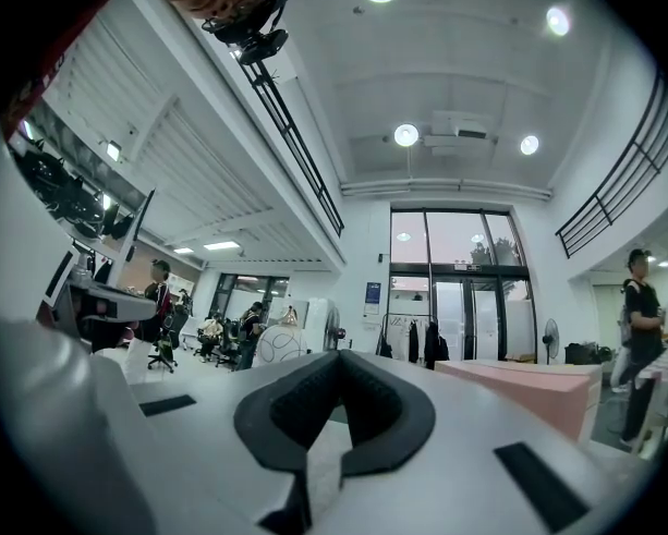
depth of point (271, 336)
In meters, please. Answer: 0.38 meters.
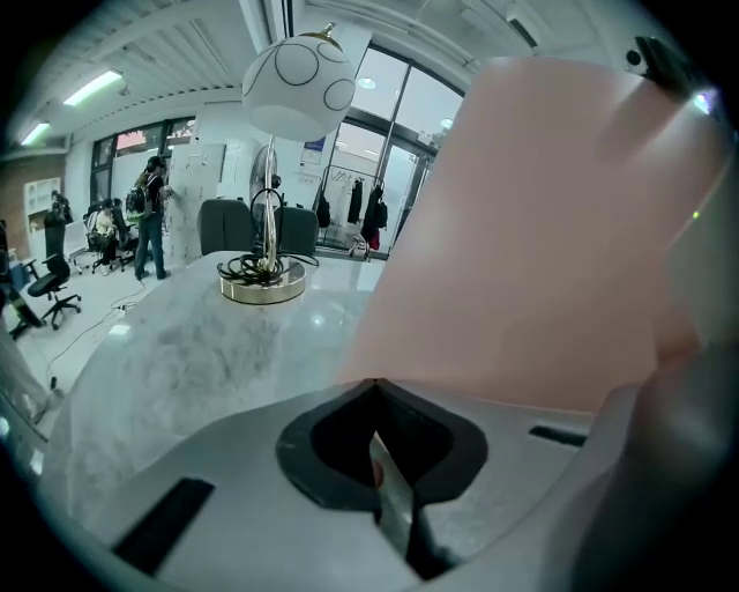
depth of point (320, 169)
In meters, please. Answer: 2.42 meters.
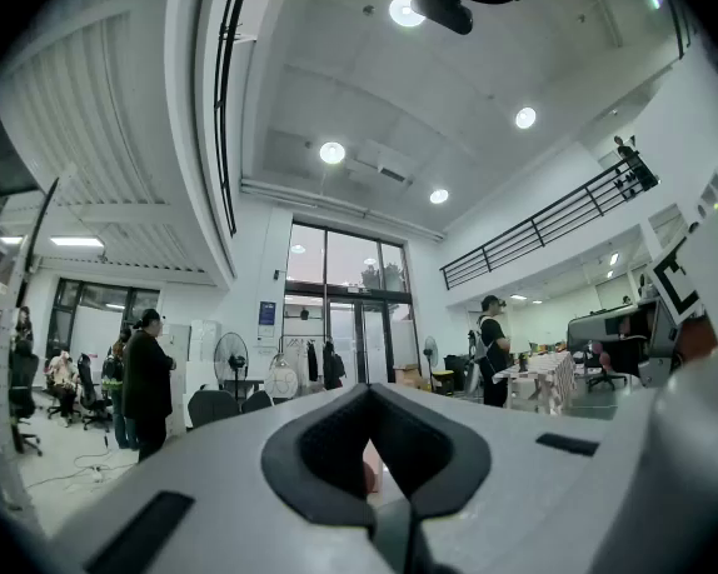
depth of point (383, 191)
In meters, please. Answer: 5.23 meters.
